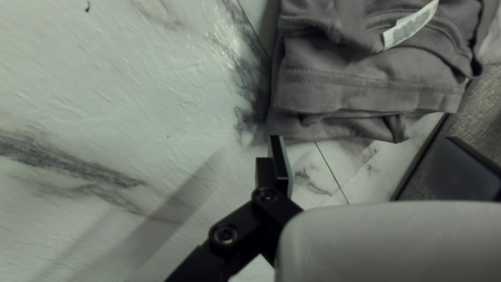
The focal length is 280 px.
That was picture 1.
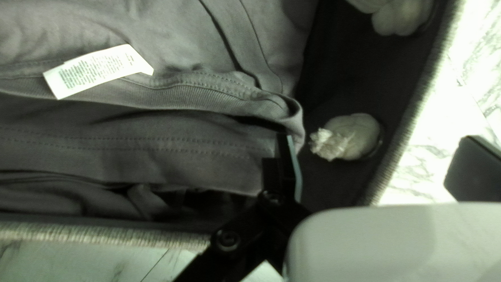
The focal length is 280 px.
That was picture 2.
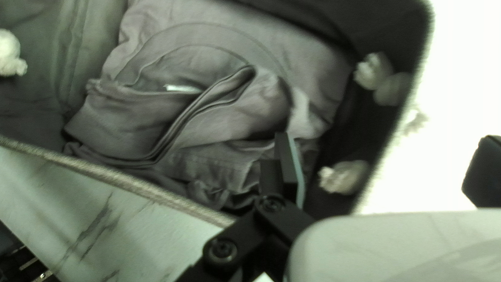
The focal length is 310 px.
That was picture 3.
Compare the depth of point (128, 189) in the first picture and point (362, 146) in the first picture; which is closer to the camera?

point (128, 189) in the first picture

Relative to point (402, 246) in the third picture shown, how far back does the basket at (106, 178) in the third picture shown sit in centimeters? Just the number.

16.0

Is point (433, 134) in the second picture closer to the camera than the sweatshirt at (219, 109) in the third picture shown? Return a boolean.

false

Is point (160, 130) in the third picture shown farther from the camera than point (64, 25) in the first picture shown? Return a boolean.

true

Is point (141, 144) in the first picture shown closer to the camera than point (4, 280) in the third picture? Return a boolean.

true

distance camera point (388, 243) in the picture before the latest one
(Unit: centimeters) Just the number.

6.7

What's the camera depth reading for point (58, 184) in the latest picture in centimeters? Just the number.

35.3

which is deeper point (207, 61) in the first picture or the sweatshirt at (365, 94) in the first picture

sweatshirt at (365, 94) in the first picture

